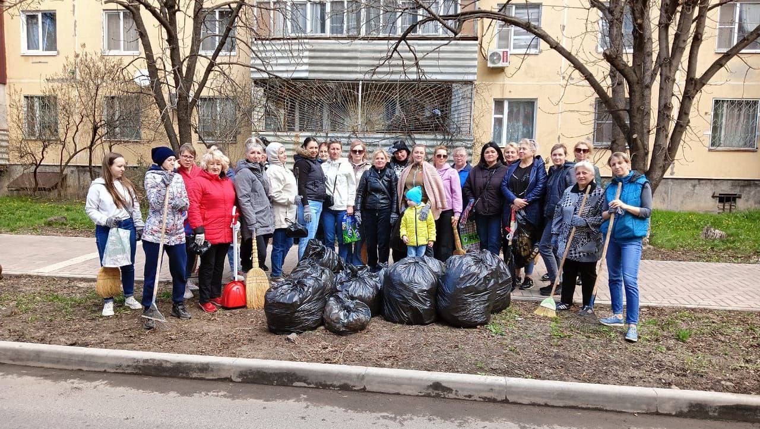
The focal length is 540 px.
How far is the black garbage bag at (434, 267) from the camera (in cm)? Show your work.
Opposite edges: (423, 256), (440, 276)
Real span ≈ 27.9 cm
Span in pixels = √((440 − 423)² + (276 − 256)²) = 26 px
Depth = focal length × real span / span in pixels = 540 × 27.9 / 26 = 579.5 cm
